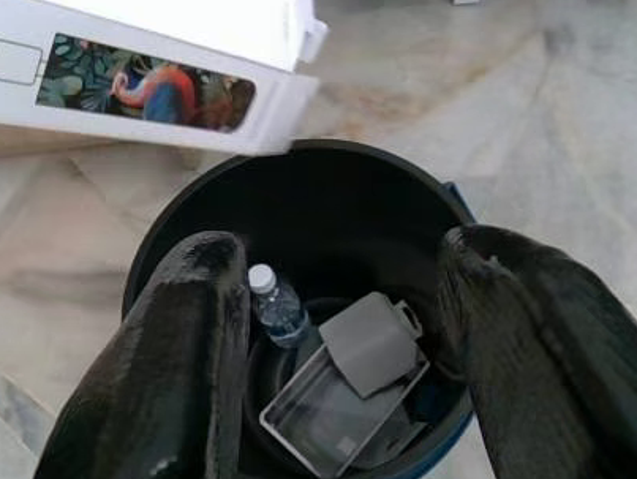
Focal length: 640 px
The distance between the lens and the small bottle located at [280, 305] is 70.4 centimetres.
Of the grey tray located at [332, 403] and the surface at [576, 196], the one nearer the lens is the grey tray located at [332, 403].
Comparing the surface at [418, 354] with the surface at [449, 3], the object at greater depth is the surface at [449, 3].
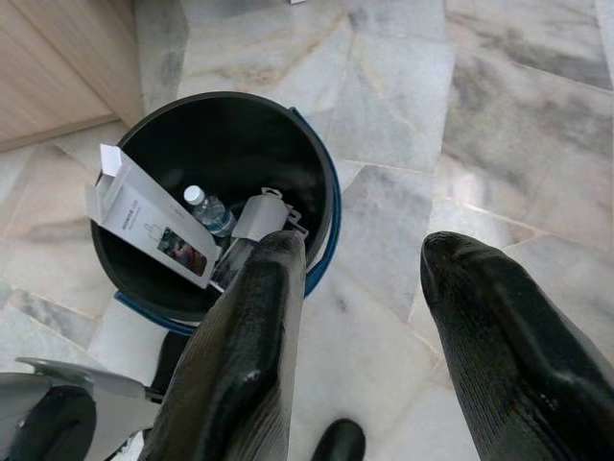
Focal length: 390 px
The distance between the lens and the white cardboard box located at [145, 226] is 51.6 centimetres.
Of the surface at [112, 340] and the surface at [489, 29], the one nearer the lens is the surface at [112, 340].
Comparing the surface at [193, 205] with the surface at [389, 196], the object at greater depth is the surface at [389, 196].
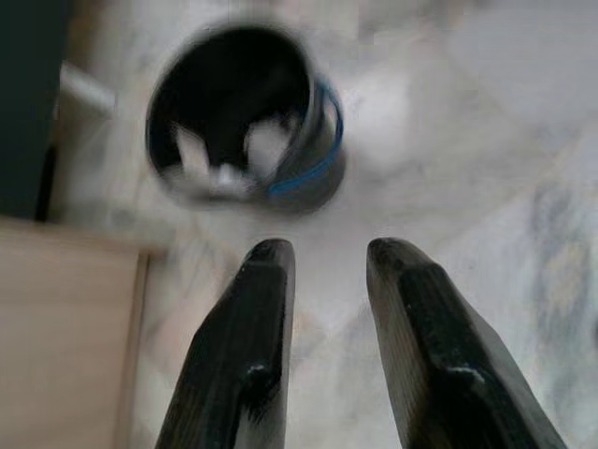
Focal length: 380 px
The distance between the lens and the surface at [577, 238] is 60.9 centimetres.
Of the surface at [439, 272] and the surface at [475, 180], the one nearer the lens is the surface at [439, 272].
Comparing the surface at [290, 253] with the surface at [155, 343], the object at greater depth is the surface at [155, 343].
